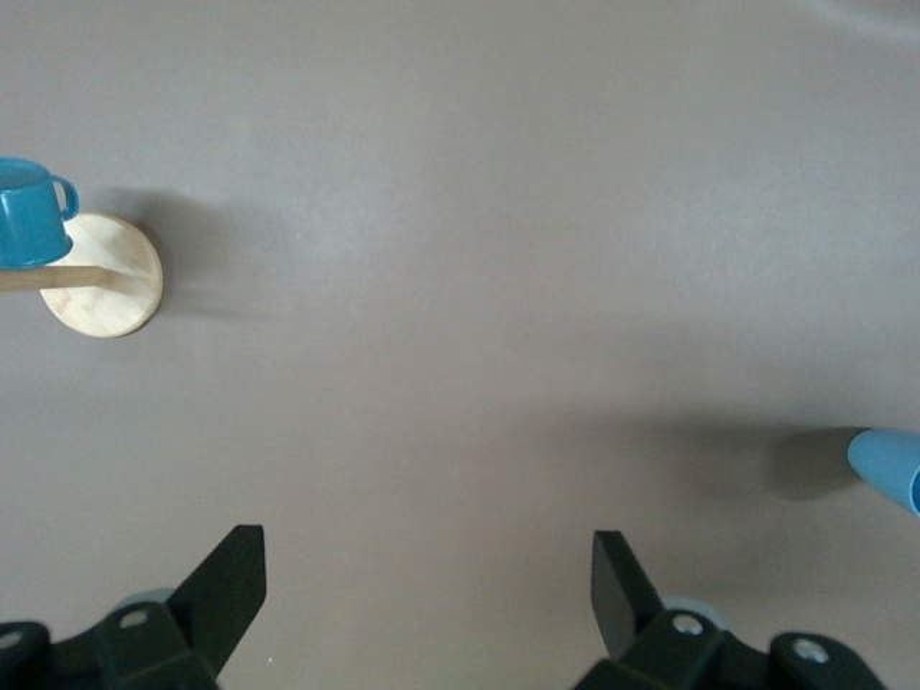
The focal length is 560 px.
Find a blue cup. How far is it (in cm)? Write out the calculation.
Location: (33, 237)
Opposite edges: (39, 166), (39, 265)
Apparent span = 265 - 166 = 99 px
Physical span: about 8.1 cm
Depth = focal length * physical span / apparent span = 560 * 8.1 / 99 = 45.8 cm
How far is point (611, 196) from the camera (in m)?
0.575
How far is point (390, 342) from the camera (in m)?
0.601
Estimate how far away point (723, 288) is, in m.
0.589
